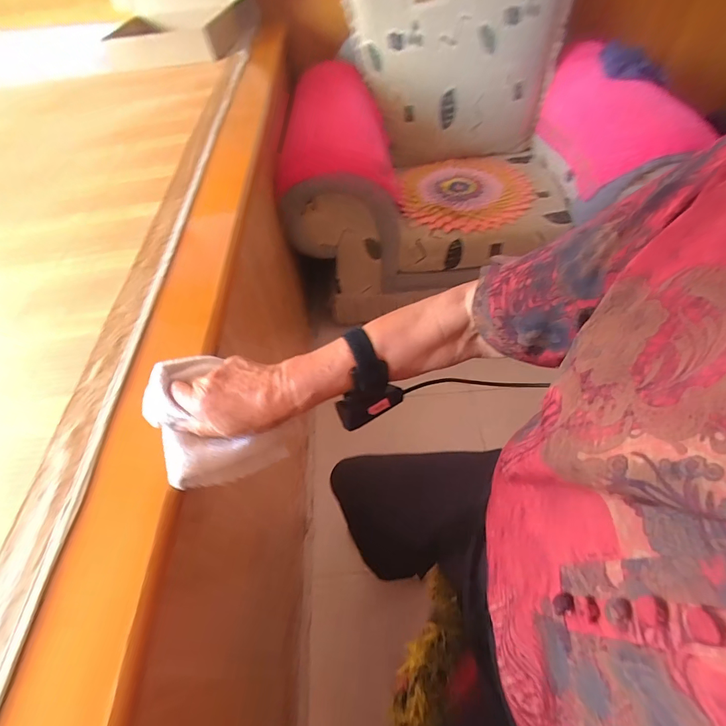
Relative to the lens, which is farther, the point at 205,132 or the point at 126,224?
the point at 205,132

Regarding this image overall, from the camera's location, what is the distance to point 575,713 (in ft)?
0.697

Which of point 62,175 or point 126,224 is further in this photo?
point 62,175

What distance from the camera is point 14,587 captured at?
314 mm

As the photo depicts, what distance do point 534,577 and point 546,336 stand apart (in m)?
0.170

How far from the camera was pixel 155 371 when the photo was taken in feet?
1.297

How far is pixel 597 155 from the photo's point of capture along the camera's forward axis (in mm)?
992

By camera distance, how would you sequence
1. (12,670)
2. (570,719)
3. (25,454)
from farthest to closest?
(25,454)
(12,670)
(570,719)

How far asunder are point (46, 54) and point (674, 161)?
5.419ft

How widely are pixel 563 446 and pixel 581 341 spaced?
67 millimetres

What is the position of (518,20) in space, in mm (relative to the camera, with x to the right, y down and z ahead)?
(396, -875, 1021)

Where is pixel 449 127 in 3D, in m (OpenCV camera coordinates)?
(0.261, -0.710, 1.206)

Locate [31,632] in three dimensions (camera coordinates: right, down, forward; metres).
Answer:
(-0.245, 0.200, 0.296)

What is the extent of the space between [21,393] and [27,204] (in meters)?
0.470

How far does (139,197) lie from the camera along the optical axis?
0.692 meters

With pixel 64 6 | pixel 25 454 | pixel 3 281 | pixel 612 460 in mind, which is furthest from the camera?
pixel 64 6

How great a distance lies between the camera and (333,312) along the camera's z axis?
1293 mm

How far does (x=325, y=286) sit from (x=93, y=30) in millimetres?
922

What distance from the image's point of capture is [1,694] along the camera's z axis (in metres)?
0.272

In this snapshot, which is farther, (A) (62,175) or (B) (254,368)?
(A) (62,175)

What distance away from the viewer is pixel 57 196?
2.408ft

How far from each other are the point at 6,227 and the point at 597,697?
917mm

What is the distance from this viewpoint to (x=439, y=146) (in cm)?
125.2
